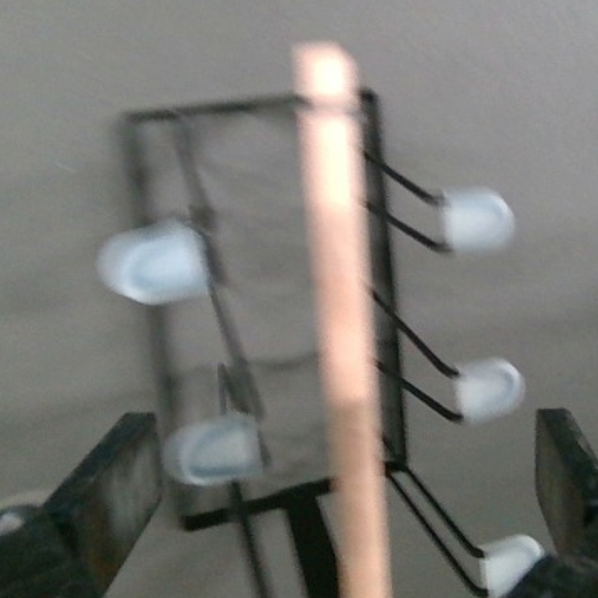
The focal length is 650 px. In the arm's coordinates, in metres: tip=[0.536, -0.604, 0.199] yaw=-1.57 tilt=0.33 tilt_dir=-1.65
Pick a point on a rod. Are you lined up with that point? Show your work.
Rod: pixel (340, 300)
Going straight down, the gripper lands at: (251, 284)
Error right in the image ≈ 0.015 m
Error up in the image ≈ 0.022 m (as if seen from straight overhead; perspective puts the point's pixel below the landing spot)
Image right, in the arm's axes = (cos(yaw), sin(yaw)) = (cos(-1.57), sin(-1.57)) = (0.001, -1.000)
Image up, in the arm's axes = (-sin(yaw), cos(yaw)) = (1.000, 0.001)
Move = error right · image right + error up · image up = 0.015 · (0.001, -1.000) + 0.022 · (1.000, 0.001) = (0.022, -0.015) m
New position = tip + move = (0.536, -0.604) + (0.022, -0.015) = (0.558, -0.619) m
Distance to move = √(0.022² + (-0.015)²) = 0.027 m
Lined up (within 0.02 m)? 0.027 ≥ 0.02, so no
